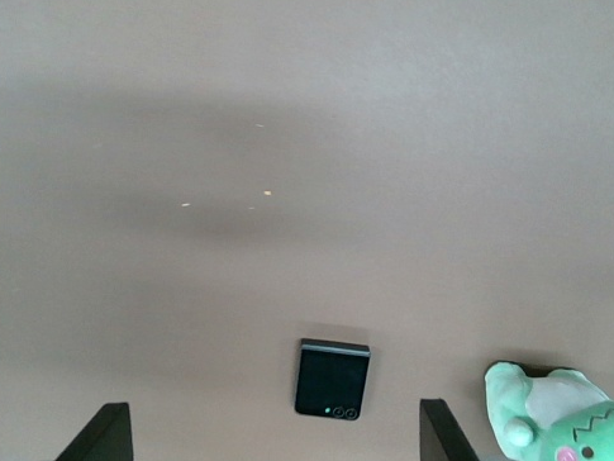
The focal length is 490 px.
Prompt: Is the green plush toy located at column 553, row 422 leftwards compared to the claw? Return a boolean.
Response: false

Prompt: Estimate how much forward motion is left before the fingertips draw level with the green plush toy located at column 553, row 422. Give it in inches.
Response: 8.7 inches

